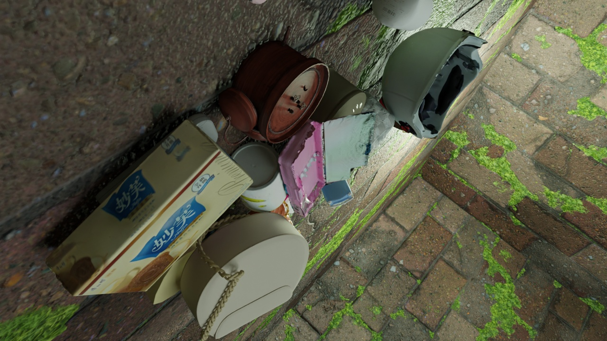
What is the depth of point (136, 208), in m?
0.48
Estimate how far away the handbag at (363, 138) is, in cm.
90.7
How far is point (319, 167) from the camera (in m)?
0.67
